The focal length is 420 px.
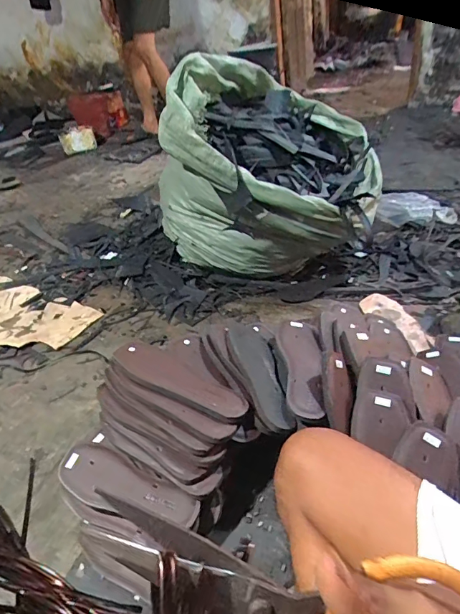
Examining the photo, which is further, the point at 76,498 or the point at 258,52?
the point at 258,52

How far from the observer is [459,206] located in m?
1.509

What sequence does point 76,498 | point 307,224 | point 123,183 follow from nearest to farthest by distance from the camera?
point 76,498 < point 307,224 < point 123,183

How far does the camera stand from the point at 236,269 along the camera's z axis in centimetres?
117.2

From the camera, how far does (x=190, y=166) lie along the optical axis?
0.968 m

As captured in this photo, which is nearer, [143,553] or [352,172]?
[143,553]

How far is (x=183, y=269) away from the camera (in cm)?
127.5

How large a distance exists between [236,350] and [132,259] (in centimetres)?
68.4

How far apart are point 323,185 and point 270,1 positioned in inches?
49.19

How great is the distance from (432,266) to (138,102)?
1913 mm

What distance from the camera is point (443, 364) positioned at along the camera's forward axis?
32.87 inches

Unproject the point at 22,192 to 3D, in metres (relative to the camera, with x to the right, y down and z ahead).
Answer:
(-0.937, -0.516, 1.892)

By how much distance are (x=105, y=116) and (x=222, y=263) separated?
1.783 meters

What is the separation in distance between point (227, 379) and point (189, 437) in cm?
13.3

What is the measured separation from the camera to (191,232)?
1.139 meters

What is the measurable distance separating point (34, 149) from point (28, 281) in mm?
1318

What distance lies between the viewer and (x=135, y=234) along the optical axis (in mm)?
1395

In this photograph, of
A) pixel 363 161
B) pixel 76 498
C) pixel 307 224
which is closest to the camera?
pixel 76 498

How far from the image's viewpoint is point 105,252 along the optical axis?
1.386m

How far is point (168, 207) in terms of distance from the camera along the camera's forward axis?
1.153 meters

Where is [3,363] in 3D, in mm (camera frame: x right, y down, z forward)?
(-567, 141, 1047)

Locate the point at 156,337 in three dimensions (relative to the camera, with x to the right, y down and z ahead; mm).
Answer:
(-190, 79, 1084)

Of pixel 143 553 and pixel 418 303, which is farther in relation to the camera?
pixel 418 303
